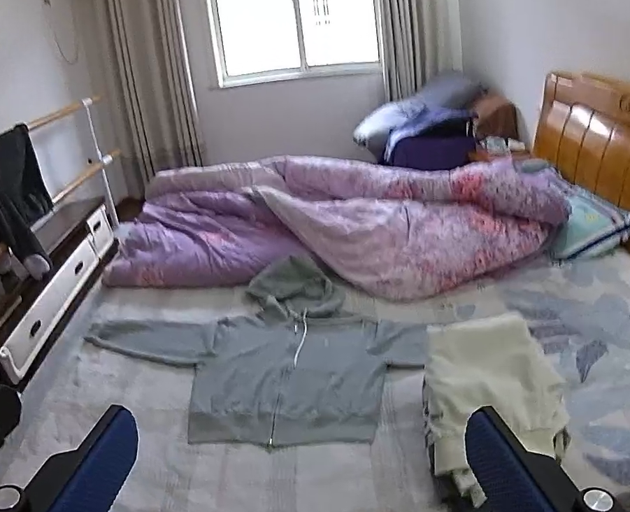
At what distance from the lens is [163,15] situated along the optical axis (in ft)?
9.874

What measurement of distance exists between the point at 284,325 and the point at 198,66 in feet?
9.714

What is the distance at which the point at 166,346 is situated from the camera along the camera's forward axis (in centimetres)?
113.9

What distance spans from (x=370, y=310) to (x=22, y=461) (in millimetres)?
1034

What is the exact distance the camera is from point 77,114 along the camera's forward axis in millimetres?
2966

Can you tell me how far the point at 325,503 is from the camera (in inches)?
28.14

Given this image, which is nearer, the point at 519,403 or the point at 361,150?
the point at 519,403

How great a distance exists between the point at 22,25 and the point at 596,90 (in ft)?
11.257

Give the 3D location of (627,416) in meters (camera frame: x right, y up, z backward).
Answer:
(0.745, -0.356, -0.769)

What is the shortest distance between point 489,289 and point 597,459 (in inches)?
26.24

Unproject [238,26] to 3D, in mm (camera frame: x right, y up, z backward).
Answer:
(-635, 2006, -3332)

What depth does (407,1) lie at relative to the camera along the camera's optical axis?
3032 millimetres

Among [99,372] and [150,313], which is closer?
[99,372]

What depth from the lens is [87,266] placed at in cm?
245.9

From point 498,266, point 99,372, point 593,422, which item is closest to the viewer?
point 593,422

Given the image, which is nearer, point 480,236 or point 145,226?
point 480,236

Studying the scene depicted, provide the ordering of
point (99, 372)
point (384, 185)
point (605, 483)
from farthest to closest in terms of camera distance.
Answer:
point (384, 185) > point (99, 372) > point (605, 483)

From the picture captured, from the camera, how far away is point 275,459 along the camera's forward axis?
2.652ft

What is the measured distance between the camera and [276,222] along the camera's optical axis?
157.0 centimetres

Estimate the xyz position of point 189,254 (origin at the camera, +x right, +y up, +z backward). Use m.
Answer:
(-0.436, 0.010, -1.468)

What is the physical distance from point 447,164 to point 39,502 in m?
2.773

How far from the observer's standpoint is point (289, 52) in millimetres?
3455

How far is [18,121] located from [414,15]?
3.073 metres
